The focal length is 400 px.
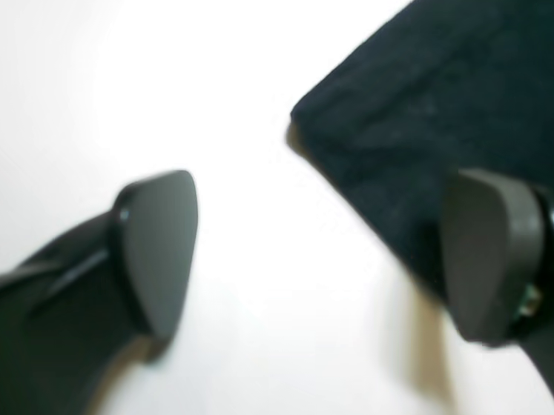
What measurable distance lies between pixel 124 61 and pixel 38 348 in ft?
0.30

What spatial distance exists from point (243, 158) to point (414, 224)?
5.8 centimetres

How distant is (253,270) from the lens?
0.12 metres

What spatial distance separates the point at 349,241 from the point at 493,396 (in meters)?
0.07

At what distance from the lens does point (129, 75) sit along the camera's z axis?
0.419 ft

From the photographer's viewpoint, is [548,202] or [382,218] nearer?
[548,202]

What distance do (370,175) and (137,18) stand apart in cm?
8.7

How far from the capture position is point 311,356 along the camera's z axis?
11.5 cm

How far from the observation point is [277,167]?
12.8 centimetres

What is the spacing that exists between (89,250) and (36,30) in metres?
0.09

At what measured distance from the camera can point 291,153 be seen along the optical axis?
0.13 meters

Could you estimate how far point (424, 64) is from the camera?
140 mm

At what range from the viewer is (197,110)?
5.05 inches

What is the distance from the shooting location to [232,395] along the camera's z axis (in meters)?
0.11

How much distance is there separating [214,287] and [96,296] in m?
0.04

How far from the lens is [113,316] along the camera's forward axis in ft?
0.26

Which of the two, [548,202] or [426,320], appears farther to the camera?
[426,320]

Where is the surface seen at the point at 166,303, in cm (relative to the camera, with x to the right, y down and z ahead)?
(-2.4, 2.1, 9.2)

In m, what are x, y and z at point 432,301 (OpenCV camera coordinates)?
(0.050, 0.030, 0.122)

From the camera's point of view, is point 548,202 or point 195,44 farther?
point 195,44

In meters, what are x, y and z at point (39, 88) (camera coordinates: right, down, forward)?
(-0.067, -0.034, 0.124)
